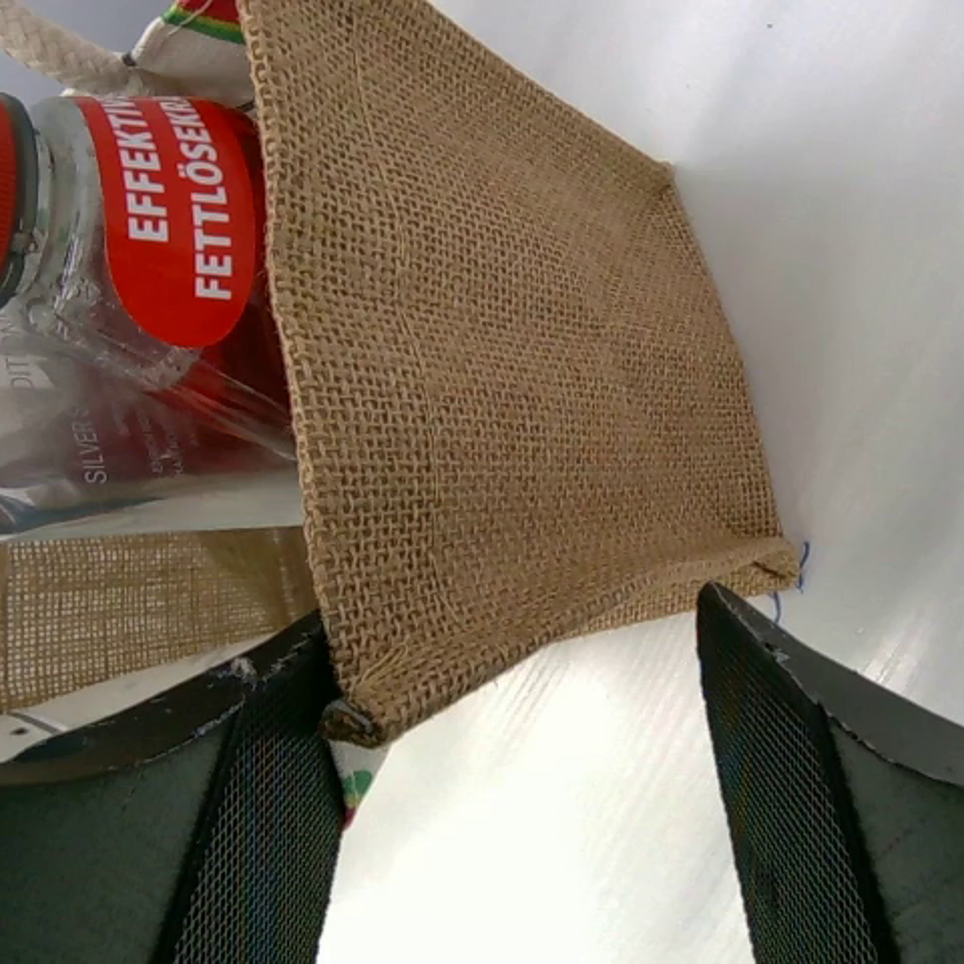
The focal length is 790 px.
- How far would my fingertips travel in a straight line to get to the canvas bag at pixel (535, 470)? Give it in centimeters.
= 2.4
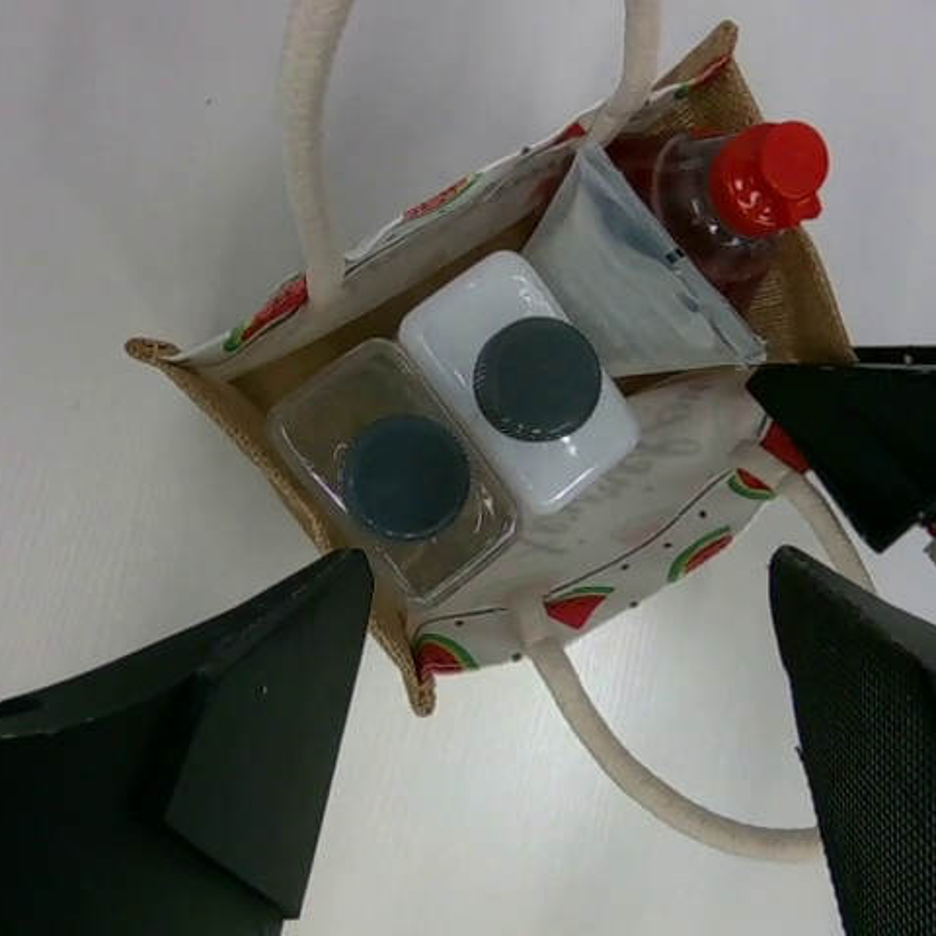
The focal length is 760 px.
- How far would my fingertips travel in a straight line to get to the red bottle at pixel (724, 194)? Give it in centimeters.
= 12.4
